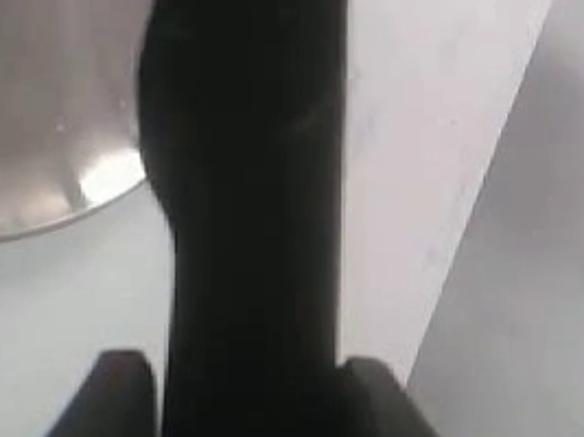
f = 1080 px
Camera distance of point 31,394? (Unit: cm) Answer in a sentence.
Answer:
The picture puts point 31,394 at a depth of 43.0cm.
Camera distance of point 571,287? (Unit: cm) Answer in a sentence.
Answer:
The picture puts point 571,287 at a depth of 79.2cm.
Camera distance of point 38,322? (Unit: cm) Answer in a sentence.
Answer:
The picture puts point 38,322 at a depth of 42.0cm.
